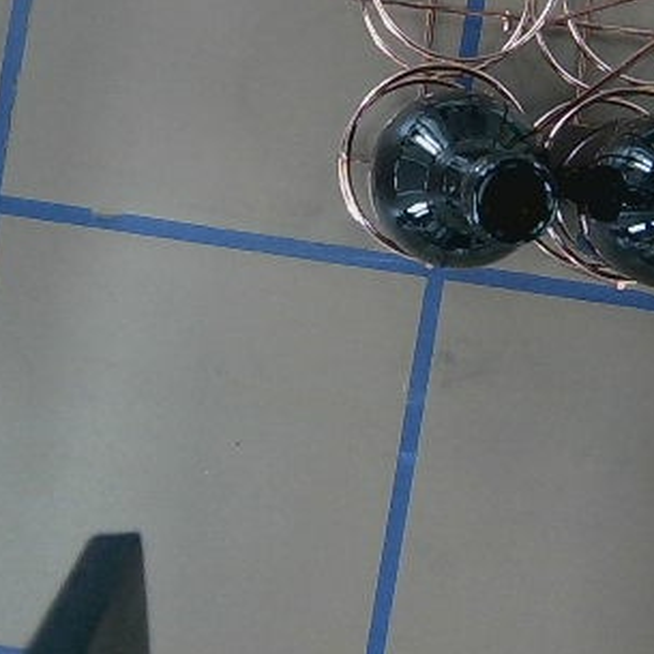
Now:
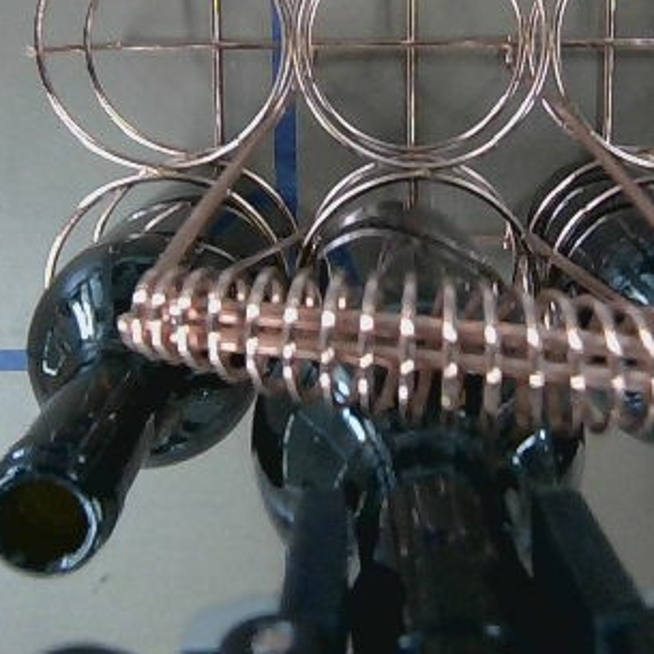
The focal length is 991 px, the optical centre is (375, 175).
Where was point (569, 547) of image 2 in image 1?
on the gripper
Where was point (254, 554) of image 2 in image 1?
[375, 439]
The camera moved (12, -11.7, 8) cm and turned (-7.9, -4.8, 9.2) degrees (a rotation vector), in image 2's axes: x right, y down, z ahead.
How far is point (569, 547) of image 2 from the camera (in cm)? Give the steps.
Match in image 1: it moves with the camera, so can't triangulate
Depth ≈ 13.6 cm
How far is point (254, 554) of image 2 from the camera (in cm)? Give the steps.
Match in image 1: (375, 439)
Lens distortion: small
With the camera's turn undone = (375, 439) rotated by (7.9, 4.8, -9.2) degrees = (487, 289)
Shift in y = 289 - 554 = -265 px
Pixels from centre = 289 - 175 = 114 px
Depth = (focal length × move down - pixels from centre × move ahead) / shift = (991 × (-11.7) - 114 × 8) / (-265) = (-11594.7 - 912) / (-265) = -12506.7 / (-265) = 47.2 cm
